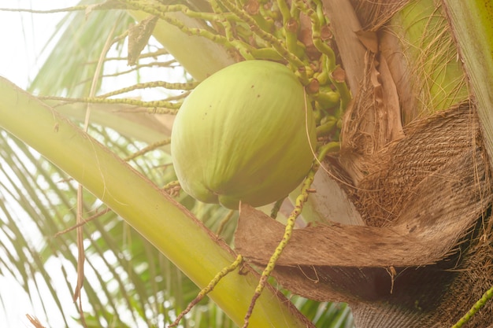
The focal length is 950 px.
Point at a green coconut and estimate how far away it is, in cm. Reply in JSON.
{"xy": [243, 136], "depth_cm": 127.9}
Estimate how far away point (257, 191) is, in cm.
131.3
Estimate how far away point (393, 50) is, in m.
1.42
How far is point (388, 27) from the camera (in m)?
1.42
